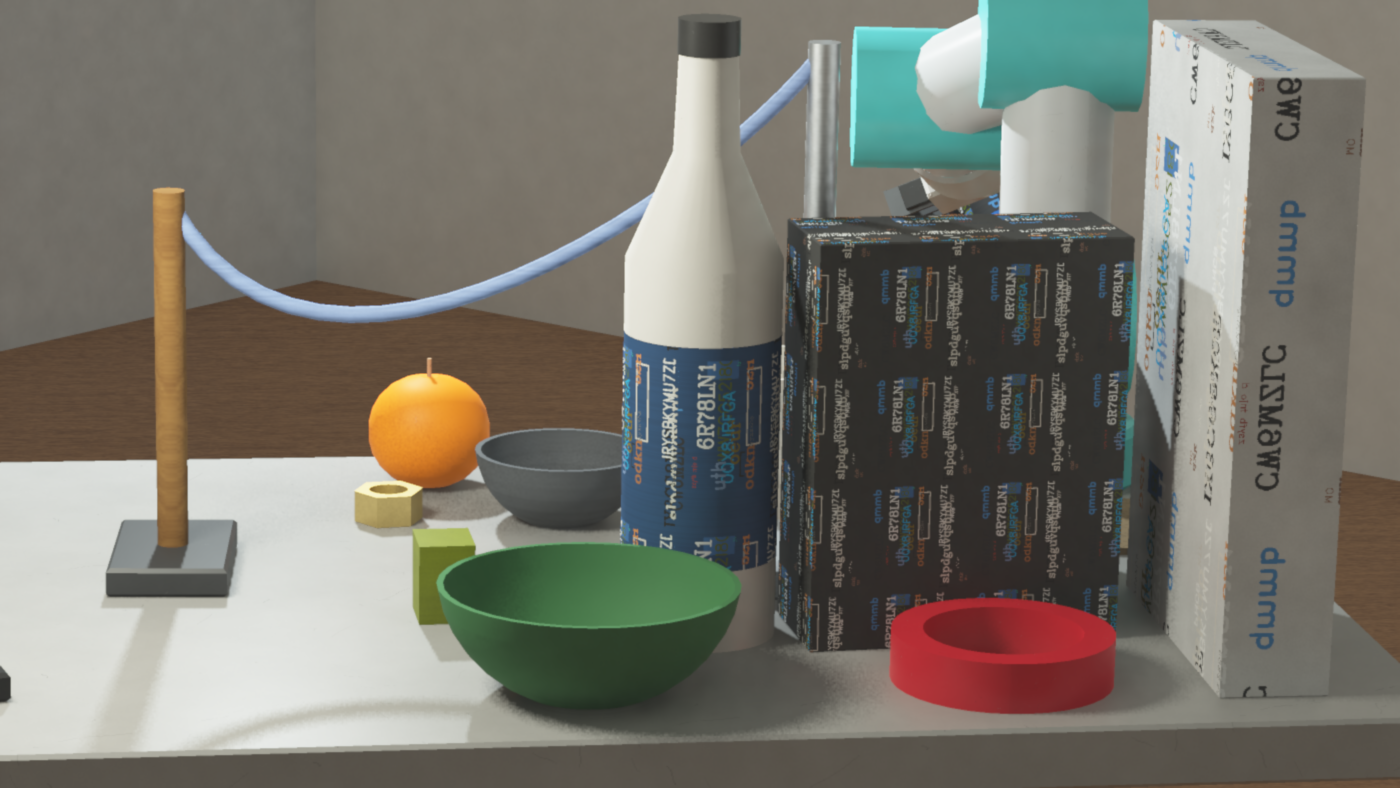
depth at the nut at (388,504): 6.7 feet
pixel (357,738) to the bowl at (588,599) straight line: 0.6 feet
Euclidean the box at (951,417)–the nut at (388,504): 1.2 feet
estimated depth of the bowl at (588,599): 6.0 feet
